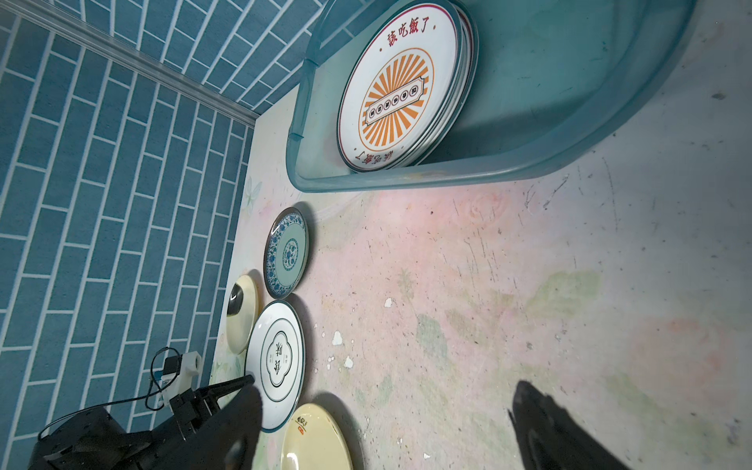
### Nearest to the fingers out of the plastic bin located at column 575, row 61 and the pale yellow plate located at column 314, row 447?
the plastic bin

